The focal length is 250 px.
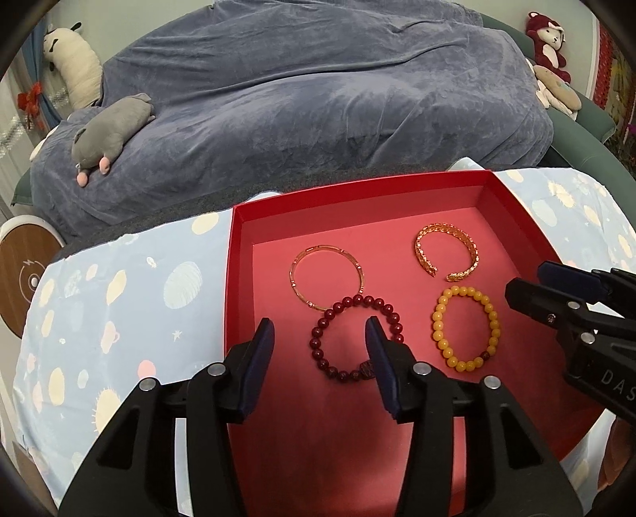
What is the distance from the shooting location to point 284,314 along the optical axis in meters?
0.175

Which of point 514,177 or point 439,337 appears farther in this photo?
point 514,177

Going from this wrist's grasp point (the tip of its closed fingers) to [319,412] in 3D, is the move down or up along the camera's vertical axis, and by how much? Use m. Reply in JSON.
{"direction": "down", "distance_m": 0.062}

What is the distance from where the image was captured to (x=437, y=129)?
0.613 meters

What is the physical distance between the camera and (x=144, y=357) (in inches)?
6.19

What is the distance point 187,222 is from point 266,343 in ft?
0.705

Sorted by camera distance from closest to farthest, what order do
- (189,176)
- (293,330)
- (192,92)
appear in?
(293,330) < (189,176) < (192,92)

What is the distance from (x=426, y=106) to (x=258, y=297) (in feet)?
2.387

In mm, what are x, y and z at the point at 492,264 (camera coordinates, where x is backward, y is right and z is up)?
(-179, 156, -5)

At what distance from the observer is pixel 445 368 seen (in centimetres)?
13.8

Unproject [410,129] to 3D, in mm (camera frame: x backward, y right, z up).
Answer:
(-608, 270, 379)

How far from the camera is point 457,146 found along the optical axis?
0.649m

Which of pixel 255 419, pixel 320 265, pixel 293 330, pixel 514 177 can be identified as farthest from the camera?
pixel 514 177

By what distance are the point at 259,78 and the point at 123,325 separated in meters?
0.977

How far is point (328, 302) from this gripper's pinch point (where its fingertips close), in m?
0.048

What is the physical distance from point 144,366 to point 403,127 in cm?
75.7

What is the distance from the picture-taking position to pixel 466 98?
0.581m

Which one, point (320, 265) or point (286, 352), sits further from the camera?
point (320, 265)

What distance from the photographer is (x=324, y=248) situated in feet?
0.672

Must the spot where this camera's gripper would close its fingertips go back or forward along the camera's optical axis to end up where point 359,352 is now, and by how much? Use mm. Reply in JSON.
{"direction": "forward", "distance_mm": 23}

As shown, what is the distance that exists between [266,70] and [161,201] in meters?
0.644

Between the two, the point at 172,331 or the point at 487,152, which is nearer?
the point at 172,331

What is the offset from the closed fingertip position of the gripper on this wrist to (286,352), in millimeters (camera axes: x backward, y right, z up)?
(-27, -22, -29)

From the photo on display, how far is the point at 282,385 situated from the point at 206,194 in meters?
0.667

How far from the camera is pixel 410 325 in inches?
6.31

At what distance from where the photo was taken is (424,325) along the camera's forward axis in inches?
6.25

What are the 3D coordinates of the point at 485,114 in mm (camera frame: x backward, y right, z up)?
(-579, 569, 491)
